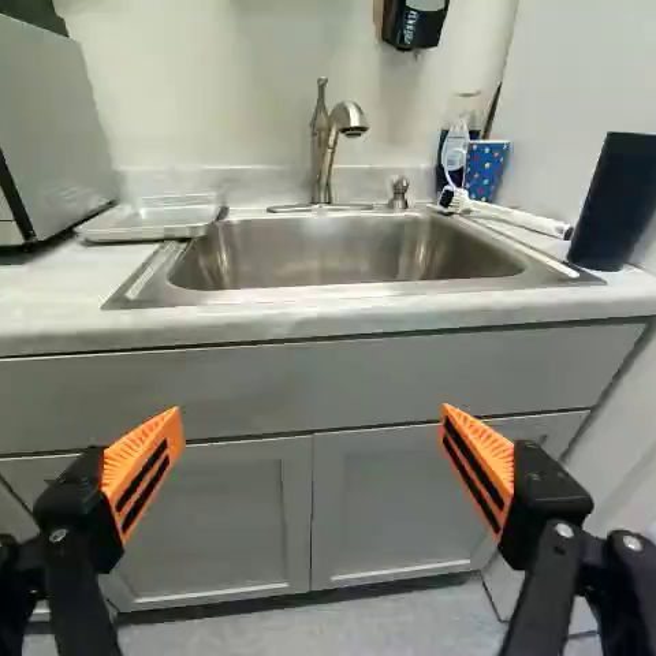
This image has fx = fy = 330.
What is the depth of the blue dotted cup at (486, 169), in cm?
69.7
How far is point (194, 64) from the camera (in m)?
0.703
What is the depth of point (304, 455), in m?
0.493
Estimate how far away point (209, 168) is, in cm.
80.3
